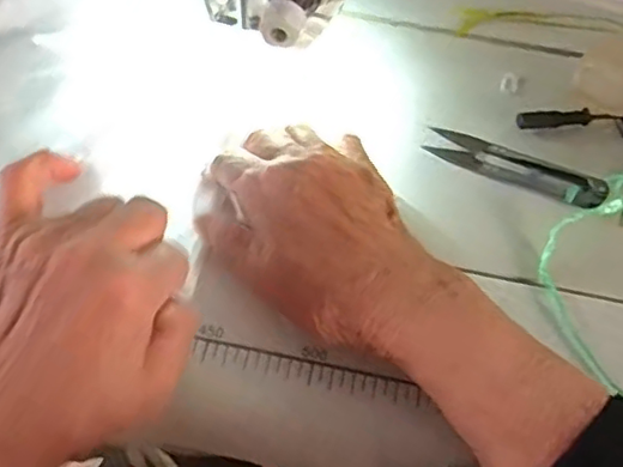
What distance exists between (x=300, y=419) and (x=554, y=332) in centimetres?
13.1

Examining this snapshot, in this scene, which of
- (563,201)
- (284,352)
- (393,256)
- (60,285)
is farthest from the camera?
(563,201)

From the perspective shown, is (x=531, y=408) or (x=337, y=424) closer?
(x=531, y=408)

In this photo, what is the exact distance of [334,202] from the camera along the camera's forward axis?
1.019 ft

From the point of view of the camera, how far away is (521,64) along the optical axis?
44.2cm

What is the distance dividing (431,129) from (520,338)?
0.162 metres

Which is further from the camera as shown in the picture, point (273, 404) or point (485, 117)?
point (485, 117)

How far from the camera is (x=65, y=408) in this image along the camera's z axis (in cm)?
26.1

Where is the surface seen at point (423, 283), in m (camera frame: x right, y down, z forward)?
(0.046, 0.020, 0.291)

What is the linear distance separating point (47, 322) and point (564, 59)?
1.118 feet

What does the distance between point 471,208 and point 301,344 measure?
0.407 ft

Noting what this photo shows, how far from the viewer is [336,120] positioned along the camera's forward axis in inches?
15.95

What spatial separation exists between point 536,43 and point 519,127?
0.076m

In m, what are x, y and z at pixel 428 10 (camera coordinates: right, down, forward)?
(0.078, -0.149, 0.473)

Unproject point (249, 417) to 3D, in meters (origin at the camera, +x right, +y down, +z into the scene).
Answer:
(-0.029, 0.085, 0.327)

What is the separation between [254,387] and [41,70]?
19.2 cm

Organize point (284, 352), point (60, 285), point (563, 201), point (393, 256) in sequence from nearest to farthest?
point (60, 285)
point (393, 256)
point (284, 352)
point (563, 201)

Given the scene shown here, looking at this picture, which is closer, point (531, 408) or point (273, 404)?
point (531, 408)

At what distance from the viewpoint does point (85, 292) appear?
259 millimetres

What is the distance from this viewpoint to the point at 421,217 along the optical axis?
0.380 m

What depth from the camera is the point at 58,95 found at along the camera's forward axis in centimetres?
35.5

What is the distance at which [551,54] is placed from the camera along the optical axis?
1.457 feet

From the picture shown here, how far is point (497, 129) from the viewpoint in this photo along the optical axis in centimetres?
41.0
